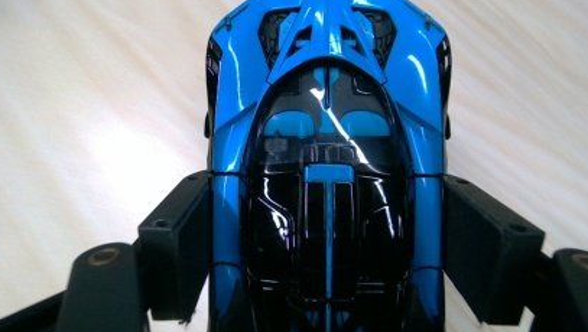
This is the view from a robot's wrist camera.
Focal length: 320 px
What's the distance to the car seen at 325,85 from the camera position?
A: 7.8cm
B: 14.2cm
A
Identify whichever of pixel 184,173 and pixel 289,108 lies farther from the camera.
A: pixel 184,173
B: pixel 289,108
A
How far would I have to move to get from pixel 33,276 to the car seen at 325,85 in a straight line?
A: 10.0cm
B: 39.7cm
C: 20.0cm
D: 5.1cm
C
Pixel 341,78 — depth?
A: 5.5cm
B: 7.8cm
B
How much depth separates pixel 340,318 from pixel 33,276?
A: 5.2cm
B: 2.6cm
C: 10.5cm
C
Could you estimate how far pixel 464,103 is from the camera?
A: 3.8cm
B: 40.3cm
C: 18.4cm
D: 8.4cm
C
